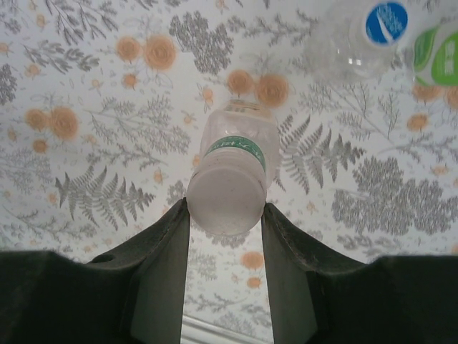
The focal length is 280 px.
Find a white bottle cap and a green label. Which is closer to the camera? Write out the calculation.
White bottle cap: at (226, 195), depth: about 13.9 cm
Green label: at (444, 71), depth: about 24.3 cm
Comparison: 13.9 < 24.3
Answer: white bottle cap
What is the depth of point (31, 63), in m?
0.375
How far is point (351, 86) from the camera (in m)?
0.329
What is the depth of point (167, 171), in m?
0.392
